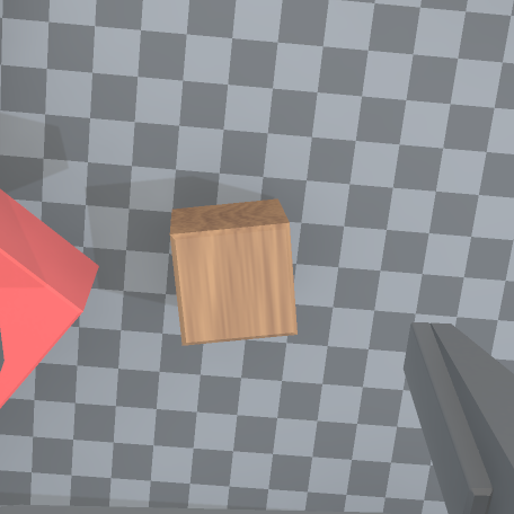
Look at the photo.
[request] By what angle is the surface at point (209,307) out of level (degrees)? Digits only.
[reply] 0
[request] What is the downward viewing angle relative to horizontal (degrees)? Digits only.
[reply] 73
